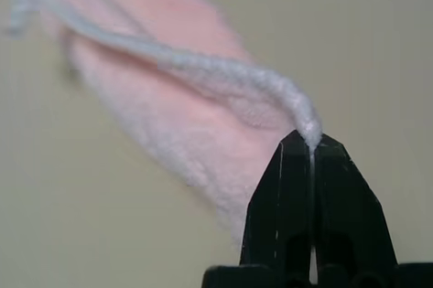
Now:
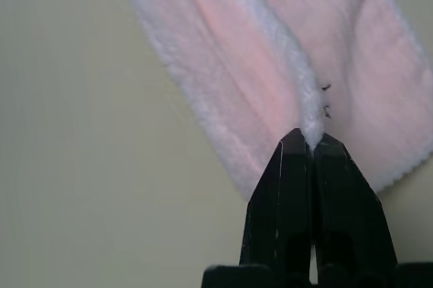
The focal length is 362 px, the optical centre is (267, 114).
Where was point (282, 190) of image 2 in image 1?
on the gripper
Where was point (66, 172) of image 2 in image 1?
out of view
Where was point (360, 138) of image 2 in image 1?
hidden
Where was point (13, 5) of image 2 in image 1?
out of view
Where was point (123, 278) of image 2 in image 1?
out of view
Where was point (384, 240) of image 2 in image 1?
on the gripper
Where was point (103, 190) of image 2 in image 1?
out of view
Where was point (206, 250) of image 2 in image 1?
out of view
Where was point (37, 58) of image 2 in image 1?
out of view
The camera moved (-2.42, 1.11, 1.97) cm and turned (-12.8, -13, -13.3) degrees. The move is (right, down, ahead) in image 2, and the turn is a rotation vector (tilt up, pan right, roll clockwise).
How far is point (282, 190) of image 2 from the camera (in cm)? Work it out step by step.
Same point in image 1: it moves with the camera, so can't triangulate
Depth by eye ≈ 9.4 cm
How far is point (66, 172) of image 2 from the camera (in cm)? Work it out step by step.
Same point in image 1: out of view, so can't triangulate
Depth by eye ≈ 21.6 cm
